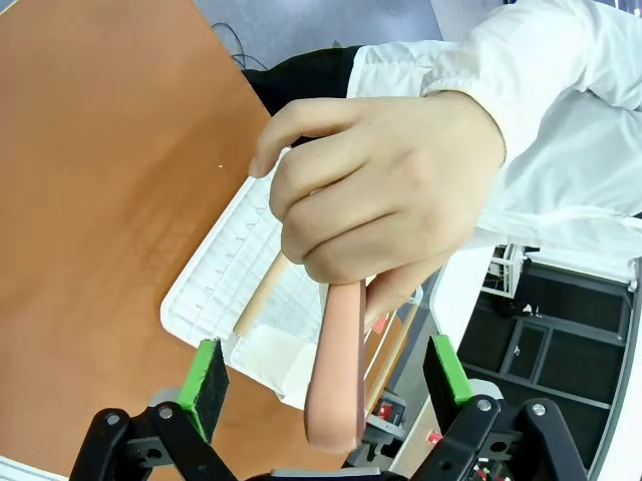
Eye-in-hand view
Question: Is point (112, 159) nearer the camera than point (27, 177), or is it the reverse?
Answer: Point (27, 177)

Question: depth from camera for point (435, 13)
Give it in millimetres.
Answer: 2515 mm

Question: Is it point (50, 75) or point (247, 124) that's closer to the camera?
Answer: Point (50, 75)

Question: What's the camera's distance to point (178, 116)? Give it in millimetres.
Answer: 397 mm

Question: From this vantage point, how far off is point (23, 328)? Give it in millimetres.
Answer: 286 mm

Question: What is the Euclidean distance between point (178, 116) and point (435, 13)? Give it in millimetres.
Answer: 3006 mm

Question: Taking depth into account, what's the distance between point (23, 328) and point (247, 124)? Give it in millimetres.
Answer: 387 mm

